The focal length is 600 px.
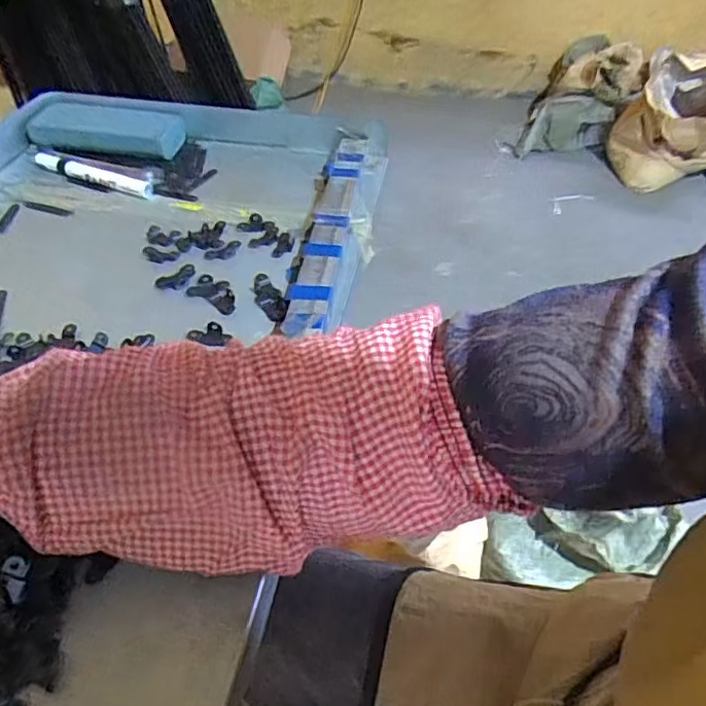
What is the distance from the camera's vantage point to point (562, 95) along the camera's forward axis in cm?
226.7

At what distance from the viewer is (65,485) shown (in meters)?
0.280

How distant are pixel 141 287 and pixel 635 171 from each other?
2.110 metres

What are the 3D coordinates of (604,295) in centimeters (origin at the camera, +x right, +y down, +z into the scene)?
(11.0, -2.5, 26.2)

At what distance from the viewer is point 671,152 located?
2.096m

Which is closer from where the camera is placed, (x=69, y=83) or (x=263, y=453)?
(x=263, y=453)

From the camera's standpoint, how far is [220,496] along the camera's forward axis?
0.933 ft

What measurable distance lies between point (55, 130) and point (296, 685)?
0.600 meters

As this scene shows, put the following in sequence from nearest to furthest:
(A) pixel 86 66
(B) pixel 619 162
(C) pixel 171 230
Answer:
(C) pixel 171 230 < (A) pixel 86 66 < (B) pixel 619 162

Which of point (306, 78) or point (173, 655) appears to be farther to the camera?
point (306, 78)

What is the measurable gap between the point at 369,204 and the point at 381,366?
0.335 m

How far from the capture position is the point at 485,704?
0.447 meters

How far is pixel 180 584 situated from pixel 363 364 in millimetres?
155

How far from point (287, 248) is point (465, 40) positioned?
2.323m

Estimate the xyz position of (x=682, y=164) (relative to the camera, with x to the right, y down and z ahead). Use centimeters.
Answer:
(116.9, -66.9, 212.9)

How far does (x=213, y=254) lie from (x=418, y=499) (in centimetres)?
31.8

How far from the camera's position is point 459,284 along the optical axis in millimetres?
1788

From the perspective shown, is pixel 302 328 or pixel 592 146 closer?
pixel 302 328

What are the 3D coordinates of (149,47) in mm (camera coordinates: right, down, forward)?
(-479, -719, 1417)

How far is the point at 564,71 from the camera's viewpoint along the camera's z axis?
2.383m

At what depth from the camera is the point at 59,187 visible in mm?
606

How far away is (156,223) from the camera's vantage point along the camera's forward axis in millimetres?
558

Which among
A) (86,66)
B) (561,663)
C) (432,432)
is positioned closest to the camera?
(432,432)
